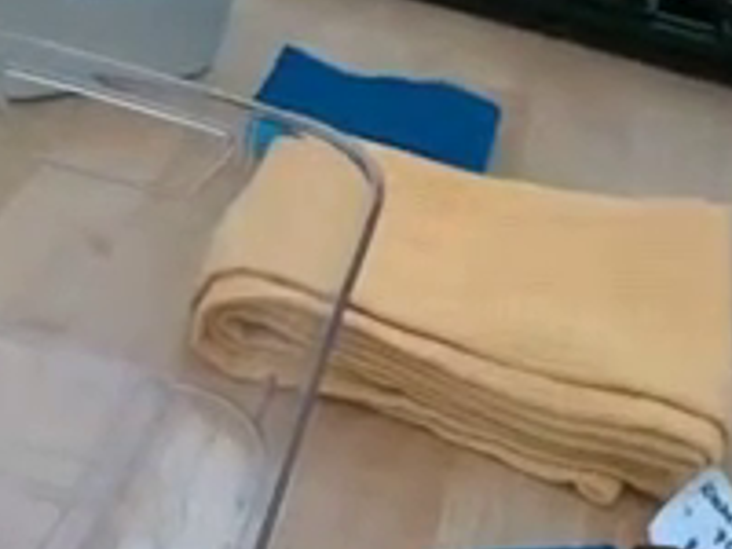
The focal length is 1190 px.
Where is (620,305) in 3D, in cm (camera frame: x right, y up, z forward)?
(8.6, -1.2, 43.0)

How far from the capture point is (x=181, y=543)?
350 millimetres

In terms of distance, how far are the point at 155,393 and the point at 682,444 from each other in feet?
0.56

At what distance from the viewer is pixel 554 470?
0.40 meters

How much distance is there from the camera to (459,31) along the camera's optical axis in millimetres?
638

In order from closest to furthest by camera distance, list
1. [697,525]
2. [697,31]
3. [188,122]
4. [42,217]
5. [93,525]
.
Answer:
1. [93,525]
2. [697,525]
3. [42,217]
4. [188,122]
5. [697,31]

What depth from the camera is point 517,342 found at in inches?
16.08

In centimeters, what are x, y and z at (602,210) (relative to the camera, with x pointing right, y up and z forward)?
(8.7, 2.3, 47.4)

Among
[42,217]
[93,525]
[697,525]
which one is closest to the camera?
[93,525]

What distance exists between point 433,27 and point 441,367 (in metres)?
0.29

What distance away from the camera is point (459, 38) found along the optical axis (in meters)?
0.63

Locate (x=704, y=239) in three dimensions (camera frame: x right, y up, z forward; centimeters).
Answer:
(12.1, 1.2, 46.0)

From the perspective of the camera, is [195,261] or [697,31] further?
[697,31]

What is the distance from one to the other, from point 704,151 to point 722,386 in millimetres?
216

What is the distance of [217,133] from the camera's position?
0.52 m

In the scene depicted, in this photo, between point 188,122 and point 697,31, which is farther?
point 697,31

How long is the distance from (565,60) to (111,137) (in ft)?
0.83

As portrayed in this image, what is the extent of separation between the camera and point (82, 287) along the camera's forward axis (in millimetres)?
427

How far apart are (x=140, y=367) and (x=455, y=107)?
213 mm

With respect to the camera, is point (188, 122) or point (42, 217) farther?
point (188, 122)

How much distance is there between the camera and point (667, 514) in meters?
0.40

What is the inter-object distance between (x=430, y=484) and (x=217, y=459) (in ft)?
0.23

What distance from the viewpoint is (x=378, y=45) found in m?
0.61
